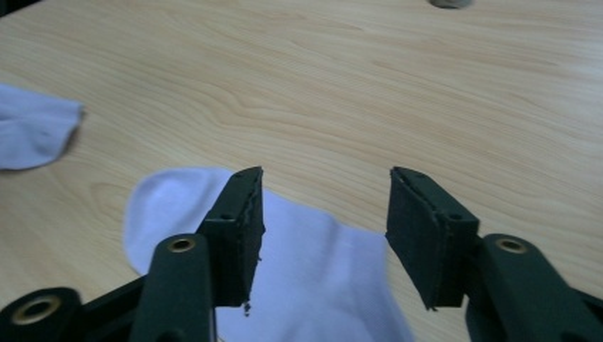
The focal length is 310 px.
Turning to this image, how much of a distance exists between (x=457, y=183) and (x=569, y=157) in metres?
0.077

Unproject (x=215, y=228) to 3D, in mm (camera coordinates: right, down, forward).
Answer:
(-20, 13, 71)

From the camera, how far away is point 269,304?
0.497ft

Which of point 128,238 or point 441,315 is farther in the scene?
point 128,238

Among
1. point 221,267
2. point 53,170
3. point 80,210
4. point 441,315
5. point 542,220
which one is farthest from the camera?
point 53,170

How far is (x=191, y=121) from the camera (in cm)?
25.3

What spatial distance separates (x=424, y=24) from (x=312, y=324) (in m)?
0.311

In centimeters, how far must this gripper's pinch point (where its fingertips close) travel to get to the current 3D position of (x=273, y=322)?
7.7

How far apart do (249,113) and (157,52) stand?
164 millimetres

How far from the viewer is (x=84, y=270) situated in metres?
0.175

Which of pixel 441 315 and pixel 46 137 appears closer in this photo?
pixel 441 315

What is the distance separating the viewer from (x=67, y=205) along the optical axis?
0.207 meters

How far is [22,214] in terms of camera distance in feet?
0.676

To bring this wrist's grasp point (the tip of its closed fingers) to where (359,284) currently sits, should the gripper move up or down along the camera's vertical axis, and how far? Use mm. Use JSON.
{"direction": "down", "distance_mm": 50}

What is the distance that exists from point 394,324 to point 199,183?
0.460ft

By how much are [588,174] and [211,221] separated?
0.744 feet

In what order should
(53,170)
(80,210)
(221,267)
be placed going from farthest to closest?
(53,170), (80,210), (221,267)

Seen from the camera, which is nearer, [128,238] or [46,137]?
[128,238]

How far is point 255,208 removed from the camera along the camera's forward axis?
3.42 inches

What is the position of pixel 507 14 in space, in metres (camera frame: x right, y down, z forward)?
(0.213, -0.161, 0.318)

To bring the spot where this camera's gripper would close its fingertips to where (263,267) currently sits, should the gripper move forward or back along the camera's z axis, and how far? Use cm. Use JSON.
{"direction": "forward", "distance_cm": 5.2}

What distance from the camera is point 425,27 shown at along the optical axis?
316 mm

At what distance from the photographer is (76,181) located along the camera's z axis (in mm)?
221

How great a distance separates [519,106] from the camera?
0.230m

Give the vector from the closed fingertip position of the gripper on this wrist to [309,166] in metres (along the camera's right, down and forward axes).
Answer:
(-0.003, -0.010, 0.098)

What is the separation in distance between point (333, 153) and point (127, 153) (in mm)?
157

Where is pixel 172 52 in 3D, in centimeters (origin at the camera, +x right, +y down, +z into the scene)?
(-13.8, -12.8, 33.2)
